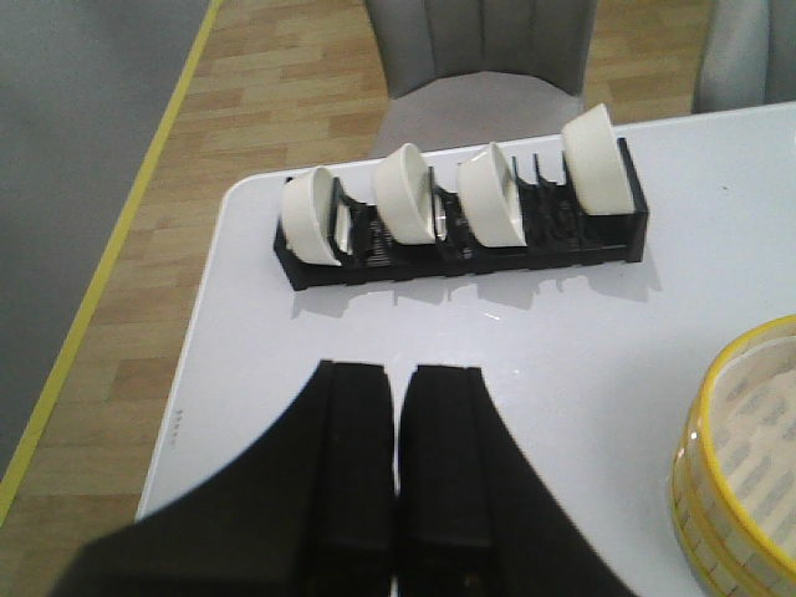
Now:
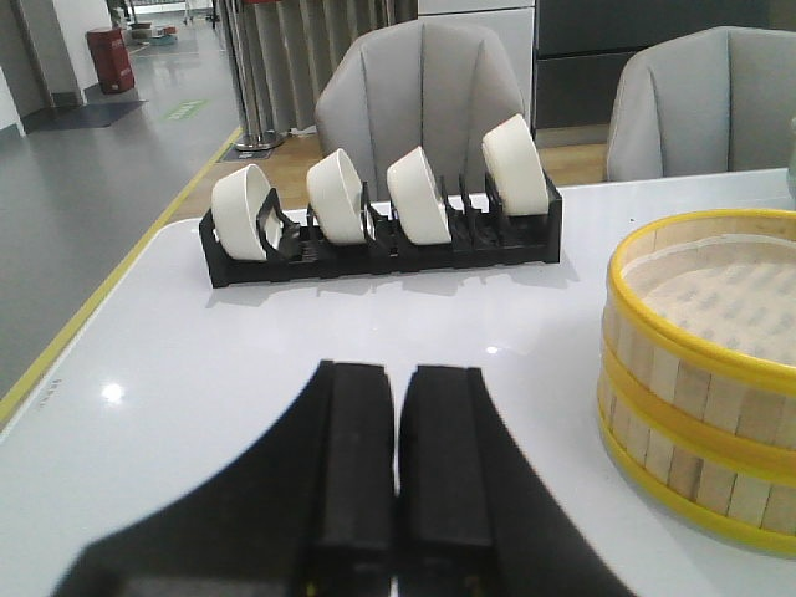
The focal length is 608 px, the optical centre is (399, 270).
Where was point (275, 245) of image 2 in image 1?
[345, 246]
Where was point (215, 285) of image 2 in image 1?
[295, 287]
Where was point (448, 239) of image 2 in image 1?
[522, 242]
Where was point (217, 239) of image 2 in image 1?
[288, 247]
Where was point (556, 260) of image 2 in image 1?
[638, 259]
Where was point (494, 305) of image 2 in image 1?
[570, 323]
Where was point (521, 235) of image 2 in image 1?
[601, 229]
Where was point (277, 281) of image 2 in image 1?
[354, 284]
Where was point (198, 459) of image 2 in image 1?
hidden
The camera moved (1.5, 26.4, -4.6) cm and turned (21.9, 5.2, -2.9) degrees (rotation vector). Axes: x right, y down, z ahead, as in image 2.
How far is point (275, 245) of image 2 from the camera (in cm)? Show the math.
Same point in image 1: (345, 246)
Lens distortion: small
Corrected for the turn = (345, 246) rotated by (-21.9, -5.2, 2.9) degrees = (278, 484)
Shift in y = 484 - 245 = 239 px
Pixels from centre = 484 - 270 = 214 px
Depth = (focal length · move down - pixels from centre · move ahead) / shift = (608 · 26.4 - 214 · (-4.6)) / 239 = (16051.2 - (-984.4)) / 239 = 17035.6 / 239 = 71.3 cm
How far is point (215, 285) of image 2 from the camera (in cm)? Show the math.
Same point in image 1: (295, 287)
Lens distortion: small
Corrected for the turn = (295, 287) rotated by (-21.9, -5.2, 2.9) degrees = (217, 530)
Shift in y = 530 - 285 = 245 px
Pixels from centre = 530 - 270 = 260 px
Depth = (focal length · move down - pixels from centre · move ahead) / shift = (608 · 26.4 - 260 · (-4.6)) / 245 = (16051.2 - (-1196)) / 245 = 17247.2 / 245 = 70.4 cm
